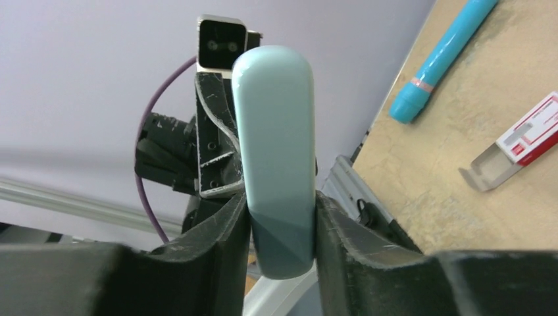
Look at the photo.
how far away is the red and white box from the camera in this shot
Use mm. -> 274 mm
